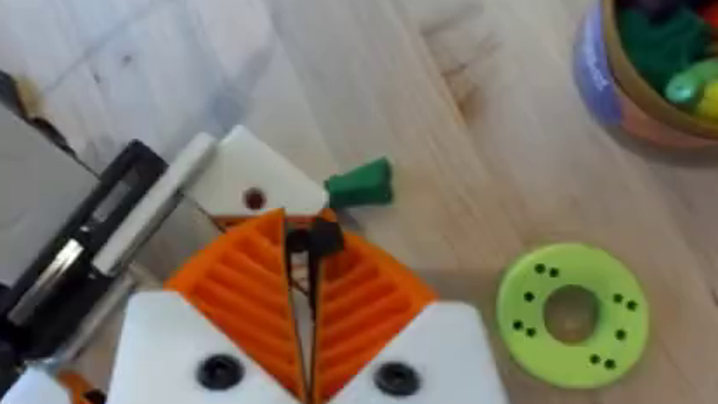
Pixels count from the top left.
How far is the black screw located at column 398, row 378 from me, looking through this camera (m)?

Around 0.140 m.

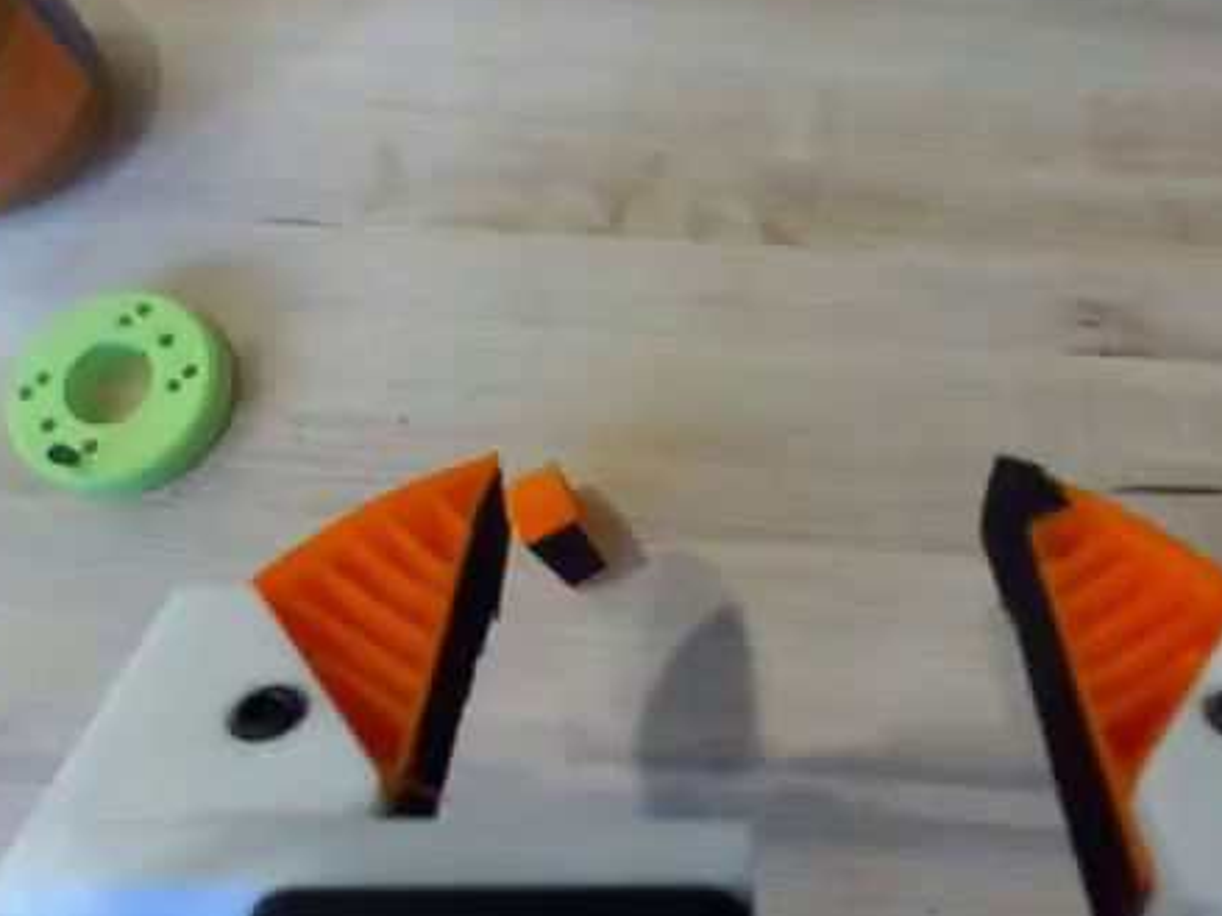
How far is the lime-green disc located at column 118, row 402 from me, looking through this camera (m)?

Around 0.439 m.

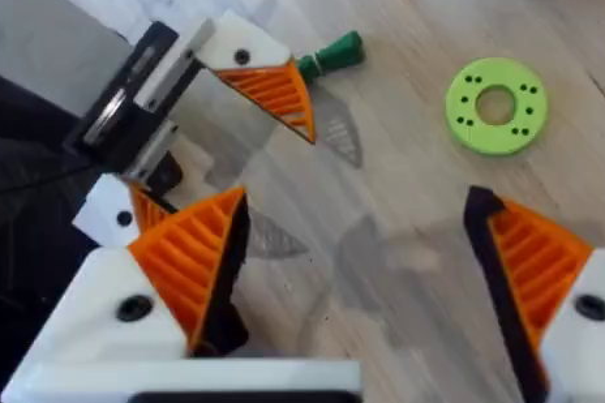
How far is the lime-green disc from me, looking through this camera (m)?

Around 0.429 m.

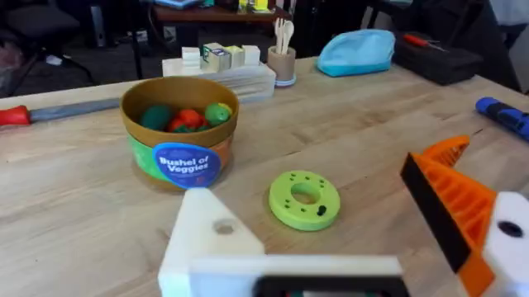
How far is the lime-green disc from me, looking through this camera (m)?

Around 0.350 m.

